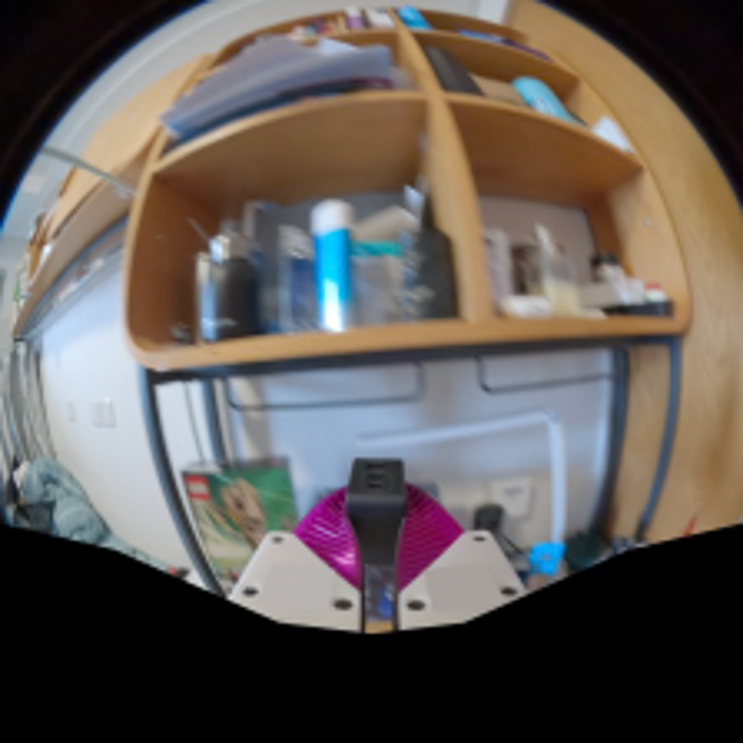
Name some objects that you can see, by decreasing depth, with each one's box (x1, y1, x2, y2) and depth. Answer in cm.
green book: [182, 458, 299, 590], 38.9 cm
blue plastic object: [527, 541, 564, 577], 34.5 cm
black bottle: [196, 222, 262, 342], 28.8 cm
light blue bottle: [312, 199, 355, 332], 26.6 cm
black bottle: [401, 196, 458, 322], 26.4 cm
clear pump bottle: [534, 226, 580, 315], 26.2 cm

